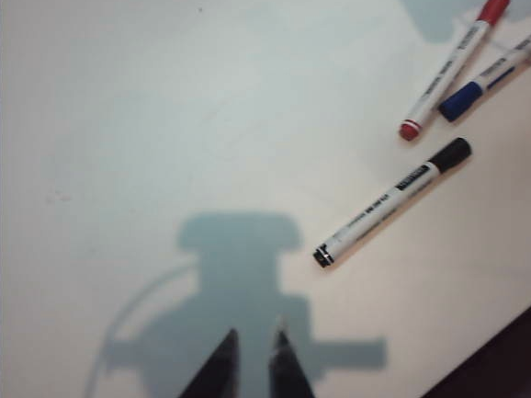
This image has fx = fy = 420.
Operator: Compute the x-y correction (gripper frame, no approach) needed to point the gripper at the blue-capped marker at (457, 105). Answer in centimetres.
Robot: right: 12.9 cm; down: 2.7 cm
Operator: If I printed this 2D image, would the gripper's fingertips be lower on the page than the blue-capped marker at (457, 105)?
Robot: yes
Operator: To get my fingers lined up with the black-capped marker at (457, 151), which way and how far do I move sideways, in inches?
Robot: right: 5.0 in
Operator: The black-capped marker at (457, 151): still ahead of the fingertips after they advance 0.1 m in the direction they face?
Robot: yes
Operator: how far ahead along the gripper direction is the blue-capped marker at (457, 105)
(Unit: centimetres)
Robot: 24.6 cm
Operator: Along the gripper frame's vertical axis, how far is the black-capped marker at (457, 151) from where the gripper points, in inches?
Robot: down: 2.2 in
